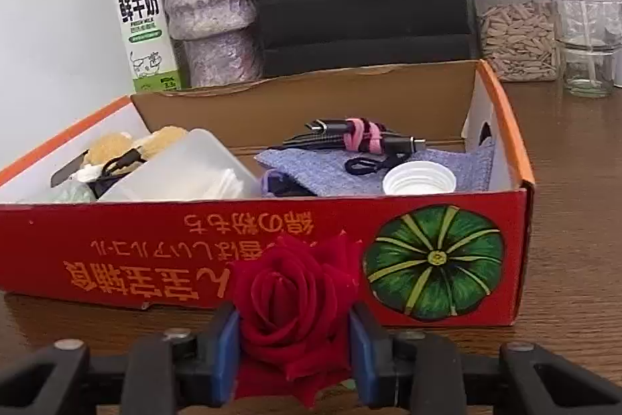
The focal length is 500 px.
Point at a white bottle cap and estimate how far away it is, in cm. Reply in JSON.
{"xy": [414, 178], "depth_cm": 27.5}
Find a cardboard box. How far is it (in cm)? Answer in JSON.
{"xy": [94, 253], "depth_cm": 25.0}
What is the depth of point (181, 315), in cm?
25.8
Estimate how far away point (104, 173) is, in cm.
31.7
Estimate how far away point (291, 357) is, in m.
0.118
